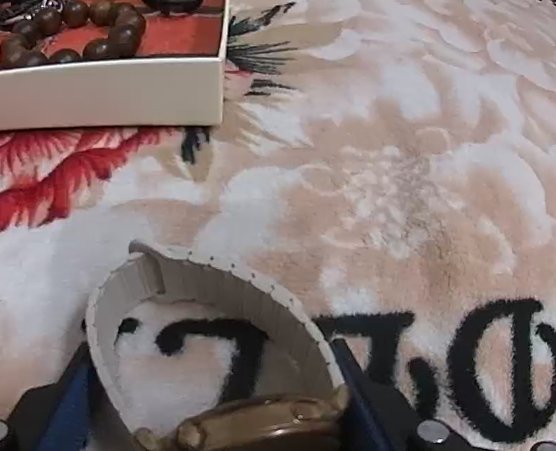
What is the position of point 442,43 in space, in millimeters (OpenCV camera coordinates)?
(113, -119, 255)

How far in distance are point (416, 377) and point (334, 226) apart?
0.062 meters

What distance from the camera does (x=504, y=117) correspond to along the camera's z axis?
0.679ft

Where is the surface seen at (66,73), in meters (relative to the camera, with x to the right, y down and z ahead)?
(-0.086, -0.064, 0.156)

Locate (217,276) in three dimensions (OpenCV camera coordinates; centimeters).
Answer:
(-1.7, 1.5, 12.2)

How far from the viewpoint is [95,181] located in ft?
0.532

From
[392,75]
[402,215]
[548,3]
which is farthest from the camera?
[548,3]

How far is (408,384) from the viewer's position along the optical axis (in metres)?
0.118

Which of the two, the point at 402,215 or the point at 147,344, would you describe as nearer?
the point at 147,344

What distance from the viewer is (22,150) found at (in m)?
0.171

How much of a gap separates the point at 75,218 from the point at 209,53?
0.128 metres

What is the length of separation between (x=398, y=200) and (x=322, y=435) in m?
0.103

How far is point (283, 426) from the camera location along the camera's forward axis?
81 mm

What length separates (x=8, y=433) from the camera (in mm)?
65

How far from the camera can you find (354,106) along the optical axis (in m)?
0.204

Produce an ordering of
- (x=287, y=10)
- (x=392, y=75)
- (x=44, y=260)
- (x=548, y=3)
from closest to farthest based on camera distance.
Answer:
(x=44, y=260), (x=392, y=75), (x=287, y=10), (x=548, y=3)

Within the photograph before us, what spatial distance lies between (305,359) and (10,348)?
0.091 m

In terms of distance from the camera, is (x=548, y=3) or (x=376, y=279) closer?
(x=376, y=279)

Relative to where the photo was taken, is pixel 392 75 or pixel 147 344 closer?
pixel 147 344

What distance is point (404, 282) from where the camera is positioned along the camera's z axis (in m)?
0.142

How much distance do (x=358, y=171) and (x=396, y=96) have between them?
2.48 inches

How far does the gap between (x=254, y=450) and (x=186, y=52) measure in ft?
0.692

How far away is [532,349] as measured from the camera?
122 mm
